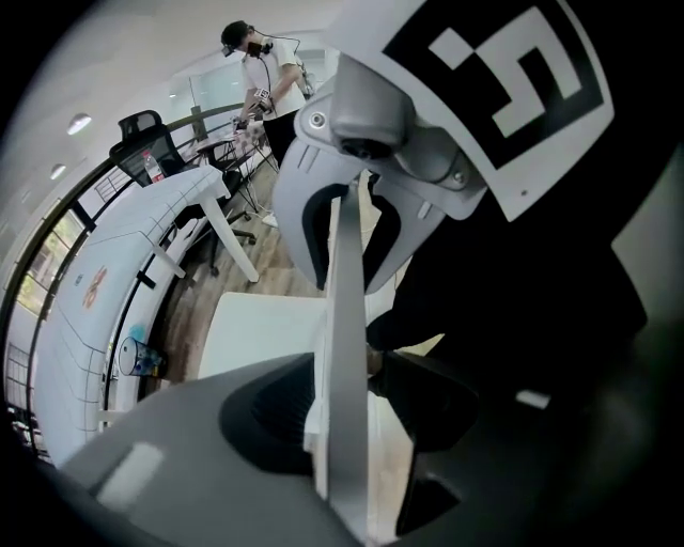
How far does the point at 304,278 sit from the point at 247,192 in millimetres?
1346

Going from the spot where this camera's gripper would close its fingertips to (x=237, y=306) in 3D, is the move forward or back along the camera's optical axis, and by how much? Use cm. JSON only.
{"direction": "forward", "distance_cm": 38.1}

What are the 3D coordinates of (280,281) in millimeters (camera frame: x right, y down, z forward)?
(-435, 51, 1027)

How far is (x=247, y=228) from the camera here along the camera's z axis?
128.6 cm

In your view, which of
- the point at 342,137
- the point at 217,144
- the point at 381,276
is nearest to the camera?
the point at 342,137

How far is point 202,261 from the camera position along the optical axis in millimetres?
1062

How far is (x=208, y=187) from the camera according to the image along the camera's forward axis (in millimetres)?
457

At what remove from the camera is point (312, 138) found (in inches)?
2.66

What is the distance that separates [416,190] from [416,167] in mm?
24

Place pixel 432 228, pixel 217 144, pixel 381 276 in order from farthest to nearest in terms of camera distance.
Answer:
pixel 217 144 > pixel 381 276 > pixel 432 228

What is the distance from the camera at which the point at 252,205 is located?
144.0 centimetres

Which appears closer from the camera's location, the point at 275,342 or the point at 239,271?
the point at 275,342

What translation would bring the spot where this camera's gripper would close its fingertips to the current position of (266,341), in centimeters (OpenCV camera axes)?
(-25.0, 15.3, 33.4)

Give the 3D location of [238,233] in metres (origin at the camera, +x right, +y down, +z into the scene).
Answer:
(-0.835, -0.316, 1.107)

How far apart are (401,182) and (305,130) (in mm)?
62

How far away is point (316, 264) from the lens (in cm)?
12.5

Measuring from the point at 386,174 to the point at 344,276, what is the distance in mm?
66

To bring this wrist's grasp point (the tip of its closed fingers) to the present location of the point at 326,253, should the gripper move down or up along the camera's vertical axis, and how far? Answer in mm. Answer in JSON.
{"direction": "up", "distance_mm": 69}

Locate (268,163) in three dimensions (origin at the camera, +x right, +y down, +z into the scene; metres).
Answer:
(-1.161, -1.656, 2.020)

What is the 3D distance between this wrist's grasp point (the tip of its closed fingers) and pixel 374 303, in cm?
91.5

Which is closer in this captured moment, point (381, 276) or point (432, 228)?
point (432, 228)

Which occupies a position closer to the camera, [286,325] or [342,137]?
[342,137]

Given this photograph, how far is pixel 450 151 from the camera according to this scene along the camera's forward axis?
60 mm

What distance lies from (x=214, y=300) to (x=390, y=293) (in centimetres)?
119.1

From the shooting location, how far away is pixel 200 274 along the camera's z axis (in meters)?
1.000

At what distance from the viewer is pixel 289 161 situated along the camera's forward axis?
0.083m
